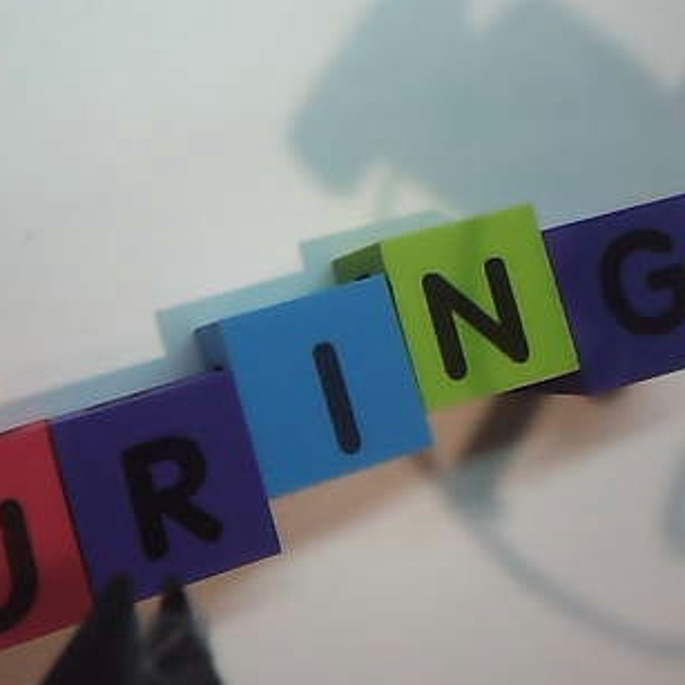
width of the purple block seen at (x=157, y=465)	5 cm
the purple block seen at (x=157, y=465) range from camera	27 cm
